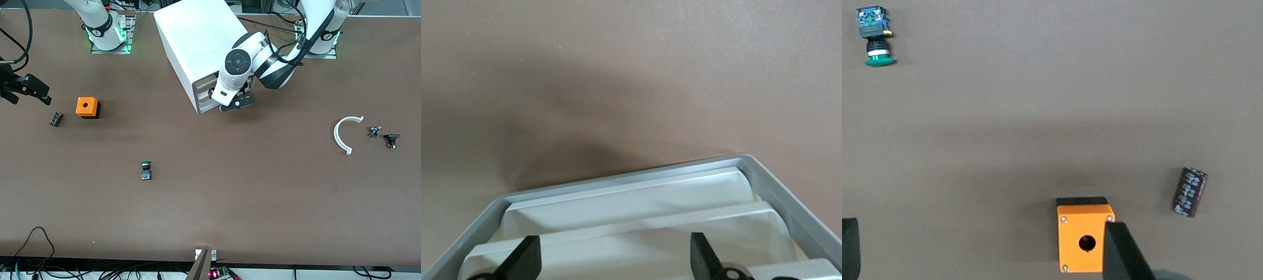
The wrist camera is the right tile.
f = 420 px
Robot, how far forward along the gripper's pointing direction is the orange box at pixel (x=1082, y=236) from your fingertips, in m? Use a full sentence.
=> Only counting the approach direction, the orange box at pixel (x=1082, y=236) is forward of the fingertip plane by 0.356 metres.
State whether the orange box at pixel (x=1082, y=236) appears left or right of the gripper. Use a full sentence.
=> Compared with the jaws, the orange box at pixel (x=1082, y=236) is off to the right.
